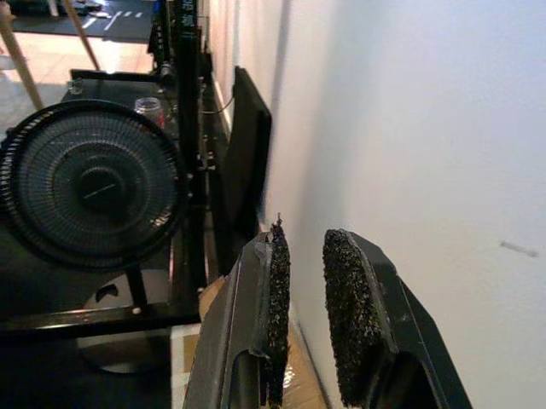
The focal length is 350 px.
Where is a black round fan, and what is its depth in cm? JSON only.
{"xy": [94, 193], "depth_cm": 65.4}
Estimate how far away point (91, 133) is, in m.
0.647
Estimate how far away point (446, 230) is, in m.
0.368
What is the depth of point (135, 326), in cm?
82.1
